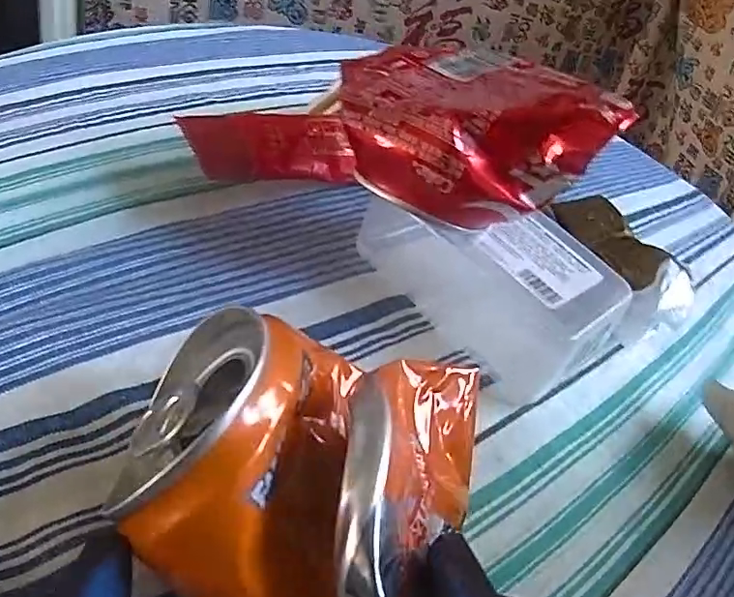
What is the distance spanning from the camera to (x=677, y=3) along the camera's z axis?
873 millimetres

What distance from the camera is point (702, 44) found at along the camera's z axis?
0.850m

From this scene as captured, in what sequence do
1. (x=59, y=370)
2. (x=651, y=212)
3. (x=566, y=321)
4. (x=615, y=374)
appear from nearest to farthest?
1. (x=59, y=370)
2. (x=566, y=321)
3. (x=615, y=374)
4. (x=651, y=212)

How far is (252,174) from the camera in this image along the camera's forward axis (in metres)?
0.219

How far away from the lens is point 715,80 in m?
0.850

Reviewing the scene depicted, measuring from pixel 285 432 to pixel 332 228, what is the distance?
13.7cm

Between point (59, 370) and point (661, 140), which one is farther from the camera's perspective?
point (661, 140)

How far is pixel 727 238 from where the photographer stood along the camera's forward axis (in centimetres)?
36.3

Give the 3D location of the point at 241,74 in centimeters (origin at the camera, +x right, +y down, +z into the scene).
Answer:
(-6.8, -13.2, 32.2)

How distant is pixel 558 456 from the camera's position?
0.174 meters

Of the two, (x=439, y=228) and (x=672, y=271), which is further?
(x=672, y=271)

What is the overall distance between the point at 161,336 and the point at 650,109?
1110 millimetres

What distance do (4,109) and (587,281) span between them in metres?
0.272

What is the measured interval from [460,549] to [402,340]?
0.098 metres

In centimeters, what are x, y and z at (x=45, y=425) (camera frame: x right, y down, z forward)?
(-8.3, 3.2, 13.6)

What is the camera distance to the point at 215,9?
2.547 ft

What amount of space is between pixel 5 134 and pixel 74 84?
0.196ft

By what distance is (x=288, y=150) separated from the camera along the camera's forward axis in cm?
22.4

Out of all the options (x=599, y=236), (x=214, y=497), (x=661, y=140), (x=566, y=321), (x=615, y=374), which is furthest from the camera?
(x=661, y=140)

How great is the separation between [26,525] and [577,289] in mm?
176

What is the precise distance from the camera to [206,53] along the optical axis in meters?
0.337

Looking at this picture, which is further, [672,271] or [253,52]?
[253,52]

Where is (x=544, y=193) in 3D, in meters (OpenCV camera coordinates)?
(0.056, -0.033, 0.178)
